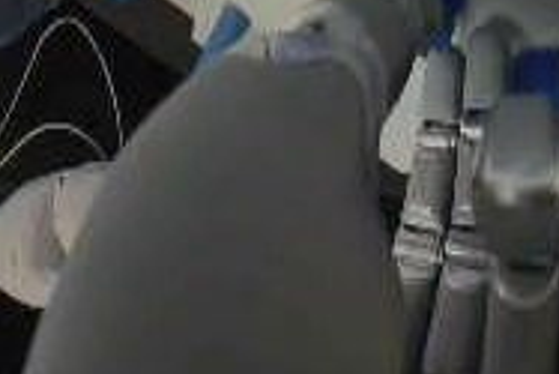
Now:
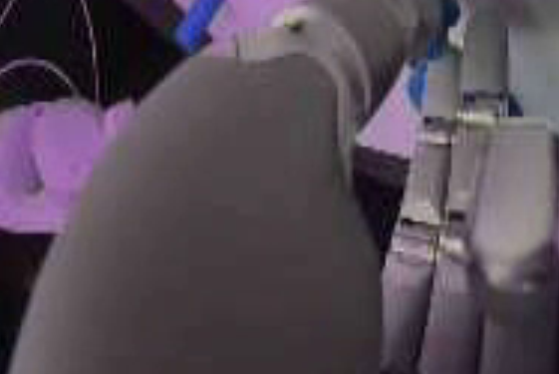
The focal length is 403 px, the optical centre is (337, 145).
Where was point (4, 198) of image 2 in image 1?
[29, 274]
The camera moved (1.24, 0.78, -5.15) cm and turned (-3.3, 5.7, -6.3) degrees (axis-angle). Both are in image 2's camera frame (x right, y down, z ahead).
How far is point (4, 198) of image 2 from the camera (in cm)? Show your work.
Match in image 1: (29, 274)
Lens distortion: too large to triangulate
Estimated depth ≈ 35.0 cm
